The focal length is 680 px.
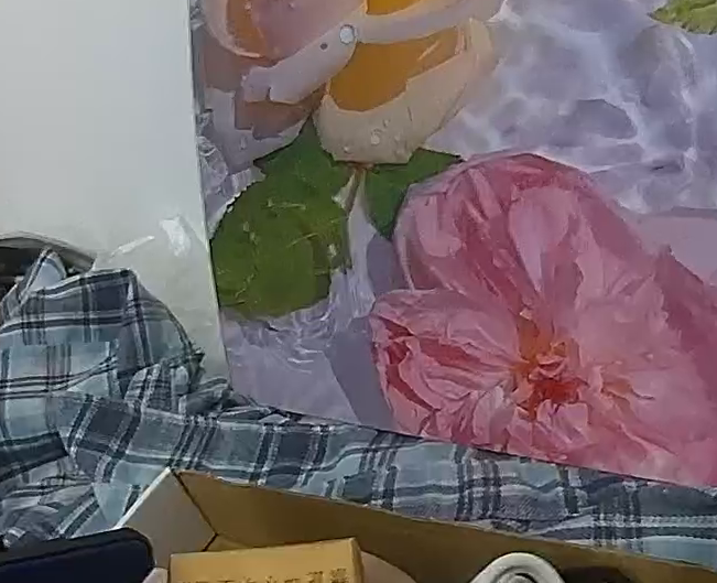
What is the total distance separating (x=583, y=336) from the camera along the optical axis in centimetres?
23.4

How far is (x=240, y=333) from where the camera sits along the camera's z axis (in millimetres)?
358

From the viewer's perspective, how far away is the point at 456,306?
267 millimetres

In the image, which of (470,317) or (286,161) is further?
(286,161)

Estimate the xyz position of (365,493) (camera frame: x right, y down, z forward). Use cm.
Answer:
(0.1, 7.9, 26.1)

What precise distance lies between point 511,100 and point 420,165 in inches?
1.84

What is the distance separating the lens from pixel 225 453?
314mm

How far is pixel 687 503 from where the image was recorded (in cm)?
20.2

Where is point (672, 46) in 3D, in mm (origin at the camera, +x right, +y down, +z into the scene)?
(94, -83, 192)

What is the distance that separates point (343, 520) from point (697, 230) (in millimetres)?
152

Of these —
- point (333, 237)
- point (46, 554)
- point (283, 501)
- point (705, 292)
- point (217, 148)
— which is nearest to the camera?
point (46, 554)

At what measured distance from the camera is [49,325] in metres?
0.406

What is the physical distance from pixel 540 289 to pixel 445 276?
4.1 cm

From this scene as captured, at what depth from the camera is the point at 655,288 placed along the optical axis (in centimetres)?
21.3

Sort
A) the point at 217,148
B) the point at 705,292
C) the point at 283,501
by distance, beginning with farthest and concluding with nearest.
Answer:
1. the point at 217,148
2. the point at 283,501
3. the point at 705,292

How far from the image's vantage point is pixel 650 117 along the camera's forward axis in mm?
202

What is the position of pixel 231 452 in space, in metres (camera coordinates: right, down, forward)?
(-0.062, 0.074, 0.314)

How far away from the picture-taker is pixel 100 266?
0.566 m

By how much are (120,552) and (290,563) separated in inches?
2.00

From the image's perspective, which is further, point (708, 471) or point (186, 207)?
point (186, 207)

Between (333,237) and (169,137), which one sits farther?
(169,137)

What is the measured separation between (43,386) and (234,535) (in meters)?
0.194

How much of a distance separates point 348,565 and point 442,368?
0.425ft
